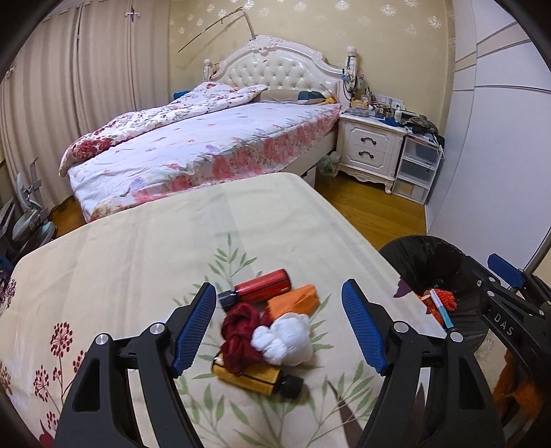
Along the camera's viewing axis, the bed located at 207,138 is 70.6 cm out.
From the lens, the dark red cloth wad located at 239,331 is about 14.7 cm away.
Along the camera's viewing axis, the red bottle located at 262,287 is 19.2 cm out.
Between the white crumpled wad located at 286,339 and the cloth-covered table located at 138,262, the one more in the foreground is the white crumpled wad.
